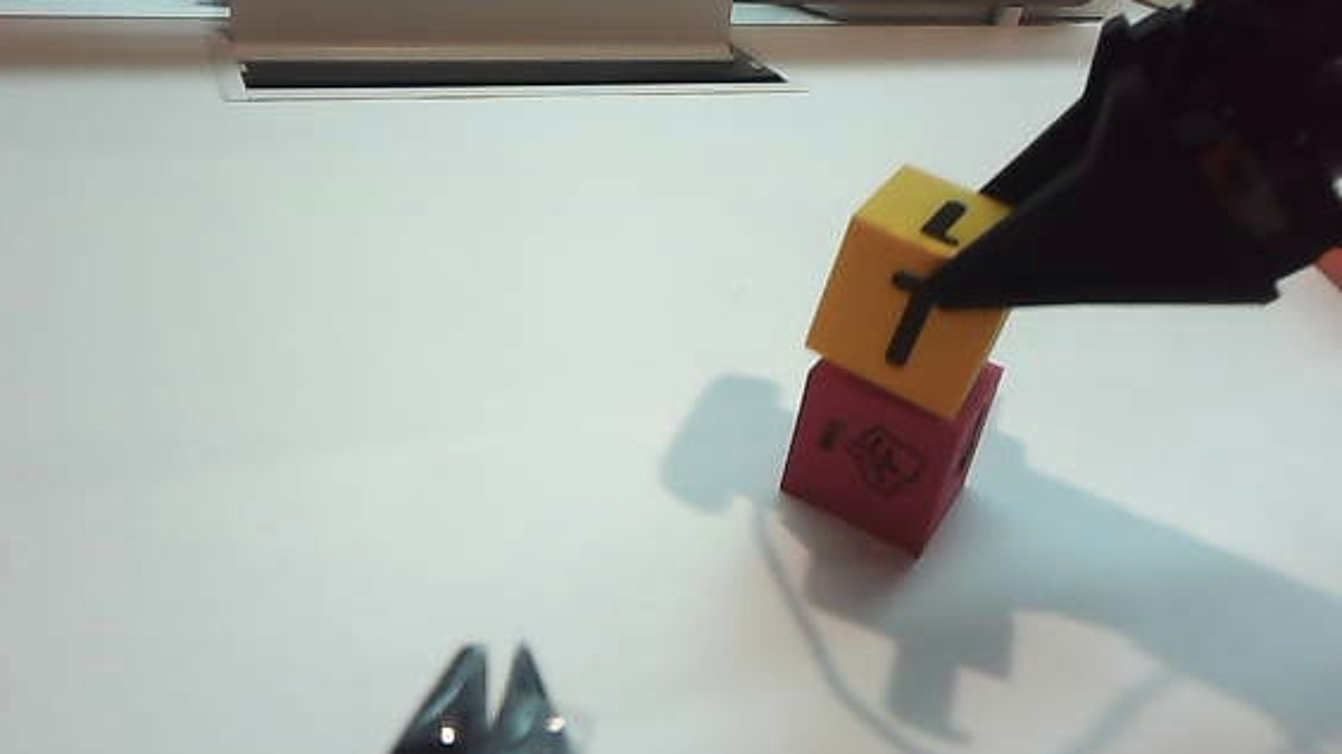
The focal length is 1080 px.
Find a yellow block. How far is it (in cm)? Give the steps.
Location: (917, 350)
Opposite edges: (880, 386), (961, 188)
Apparent size = sqrt((961 - 880)^2 + (386 - 188)^2) = 214 px
Actual size ≈ 6.8 cm
Distance = focal length * actual size / apparent size = 1080 * 6.8 / 214 = 34.3 cm
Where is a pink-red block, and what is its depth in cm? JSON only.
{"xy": [874, 457], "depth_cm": 34.7}
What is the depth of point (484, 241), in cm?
51.1
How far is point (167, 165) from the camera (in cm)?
54.2
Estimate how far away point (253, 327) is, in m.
0.42
